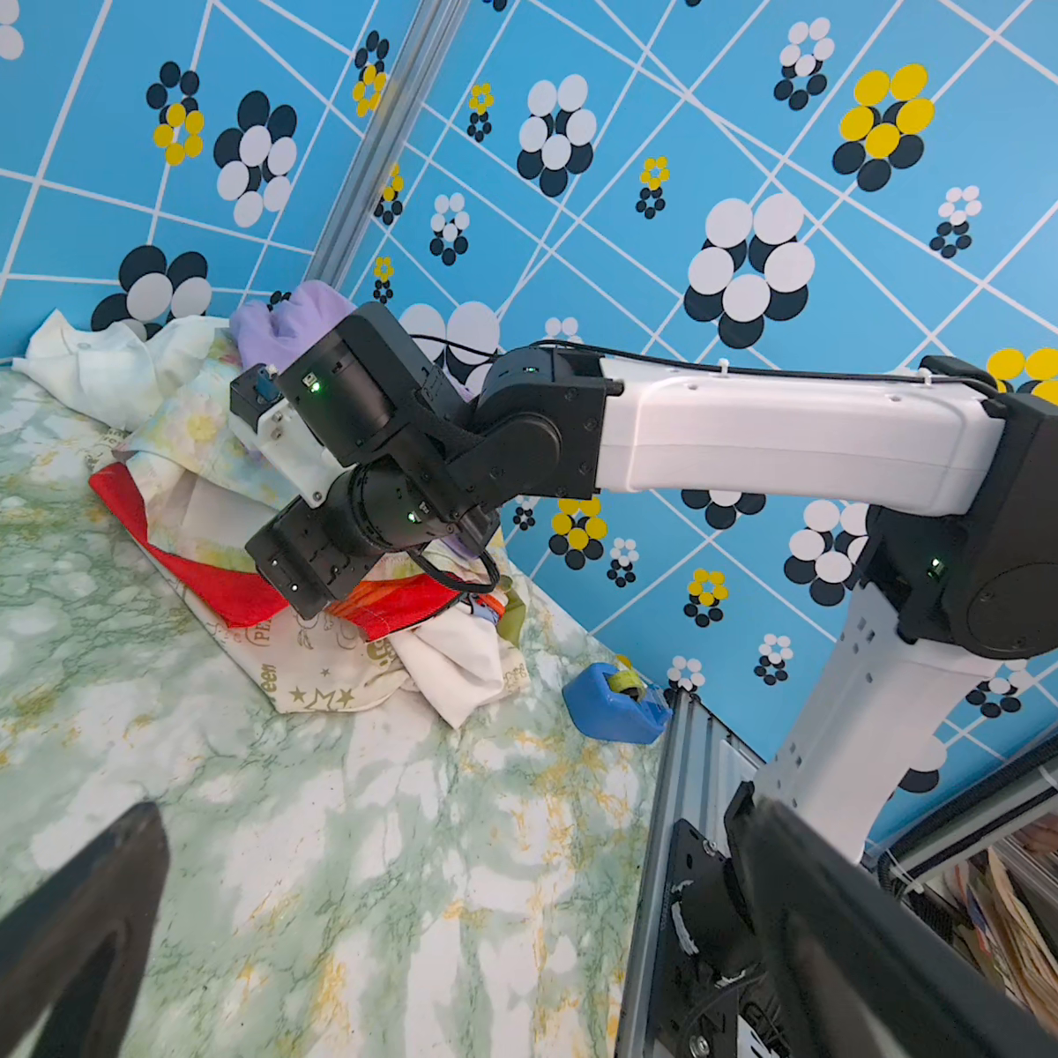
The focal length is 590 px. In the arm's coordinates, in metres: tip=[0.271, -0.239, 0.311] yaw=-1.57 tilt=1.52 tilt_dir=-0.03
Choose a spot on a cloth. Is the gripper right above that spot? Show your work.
Cloth: at (201, 430)
Where the gripper would land: below the image
Offset right in the image ≈ -0.117 m
Offset up in the image ≈ 0.377 m
Image right, in the arm's axes = (cos(yaw), sin(yaw)) = (cos(-1.57), sin(-1.57)) = (0.001, -1.000)
Image up, in the arm's axes = (-sin(yaw), cos(yaw)) = (1.000, 0.001)
Move = offset right · image right + offset up · image up = -0.117 · (0.001, -1.000) + 0.377 · (1.000, 0.001) = (0.377, 0.117) m
Goal = tip + move = (0.271, -0.239) + (0.377, 0.117) = (0.648, -0.122) m
Length of the move = √(0.377² + 0.117²) = 0.395 m
Lined up (within 0.02 m)? 0.395 ≥ 0.02, so no
